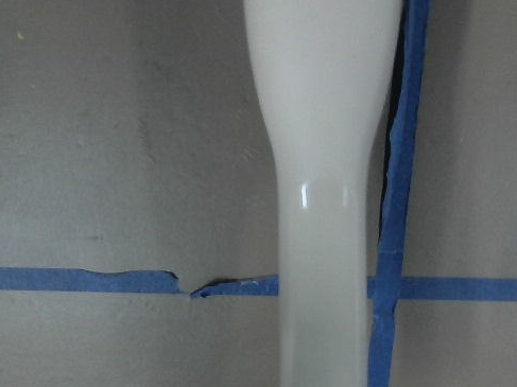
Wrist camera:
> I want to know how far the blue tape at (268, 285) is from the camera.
Roughly 19.9cm from the viewpoint.
